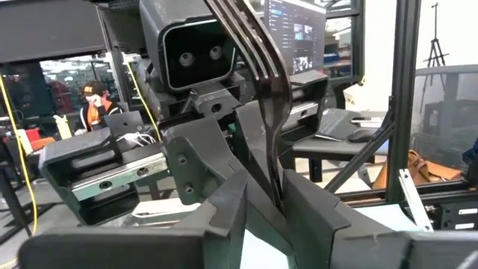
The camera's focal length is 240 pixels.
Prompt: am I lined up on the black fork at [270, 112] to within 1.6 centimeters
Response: Nope.

